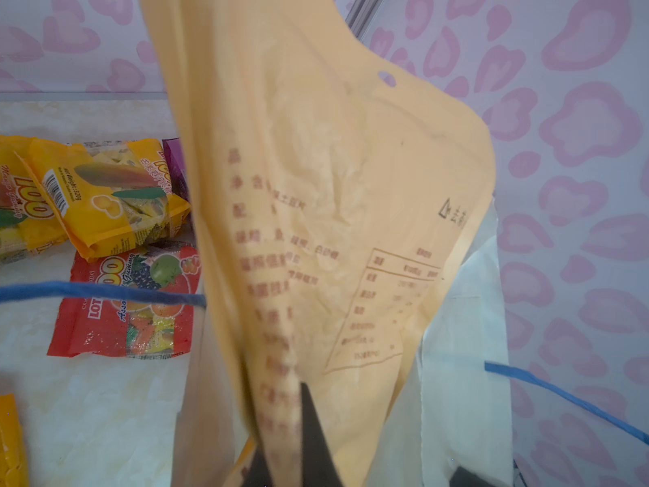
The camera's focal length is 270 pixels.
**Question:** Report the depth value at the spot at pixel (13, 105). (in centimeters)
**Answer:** 33.2 centimeters.

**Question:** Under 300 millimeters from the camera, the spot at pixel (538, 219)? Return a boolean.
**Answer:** False

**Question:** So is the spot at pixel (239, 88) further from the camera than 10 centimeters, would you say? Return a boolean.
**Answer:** False

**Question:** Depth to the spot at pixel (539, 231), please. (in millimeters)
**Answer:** Estimated at 433 millimeters.

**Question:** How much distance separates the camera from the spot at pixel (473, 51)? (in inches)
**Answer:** Around 17.1 inches.

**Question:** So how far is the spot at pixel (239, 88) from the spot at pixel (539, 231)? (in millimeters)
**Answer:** Somewhere around 490 millimeters.

